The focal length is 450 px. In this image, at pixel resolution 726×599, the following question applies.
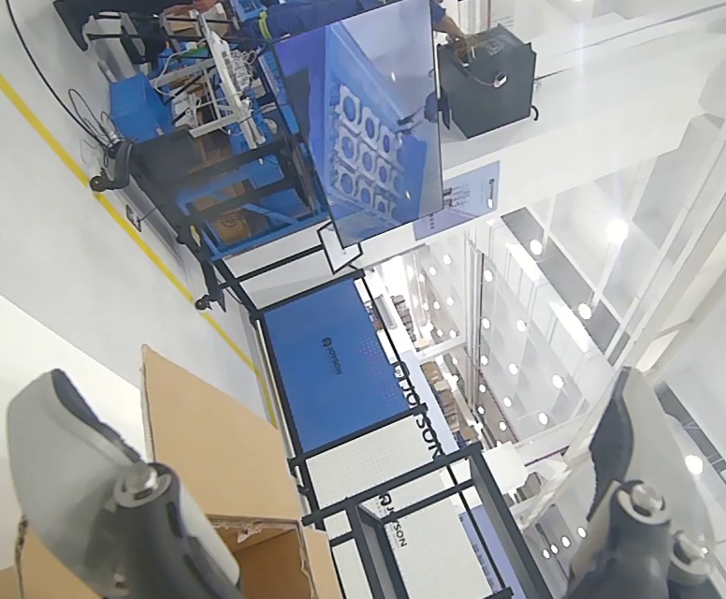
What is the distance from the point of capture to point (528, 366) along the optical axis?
731.9 centimetres

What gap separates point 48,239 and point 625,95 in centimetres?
434.7

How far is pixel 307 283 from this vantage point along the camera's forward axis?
4286mm

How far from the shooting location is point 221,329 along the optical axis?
329.4 cm

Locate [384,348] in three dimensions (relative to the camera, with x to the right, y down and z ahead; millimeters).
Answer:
(194, 433, 3944)

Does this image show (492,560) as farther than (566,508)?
No

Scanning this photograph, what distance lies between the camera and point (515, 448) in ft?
23.290

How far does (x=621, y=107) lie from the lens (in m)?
3.928

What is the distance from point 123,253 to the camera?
2.305m

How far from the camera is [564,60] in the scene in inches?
158.84

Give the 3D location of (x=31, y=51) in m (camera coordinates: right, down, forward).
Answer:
(-1.547, -1.159, 2.243)

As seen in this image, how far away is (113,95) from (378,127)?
1.720 m

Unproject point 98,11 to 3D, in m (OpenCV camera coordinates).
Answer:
(-1.533, -1.668, 2.811)

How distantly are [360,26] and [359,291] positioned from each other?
7.411ft

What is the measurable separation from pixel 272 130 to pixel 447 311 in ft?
15.032

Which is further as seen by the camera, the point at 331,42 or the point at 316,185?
the point at 316,185

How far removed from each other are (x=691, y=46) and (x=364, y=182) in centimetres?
357.2

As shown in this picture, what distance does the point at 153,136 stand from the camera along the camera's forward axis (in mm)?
3080

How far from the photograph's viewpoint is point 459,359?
23.472 ft

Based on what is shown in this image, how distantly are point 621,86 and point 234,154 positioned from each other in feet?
11.103

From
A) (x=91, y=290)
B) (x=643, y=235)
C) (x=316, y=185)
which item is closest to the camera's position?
(x=91, y=290)

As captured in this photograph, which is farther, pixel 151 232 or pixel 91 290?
pixel 151 232

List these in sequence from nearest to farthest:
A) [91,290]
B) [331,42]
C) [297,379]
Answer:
[91,290] → [331,42] → [297,379]
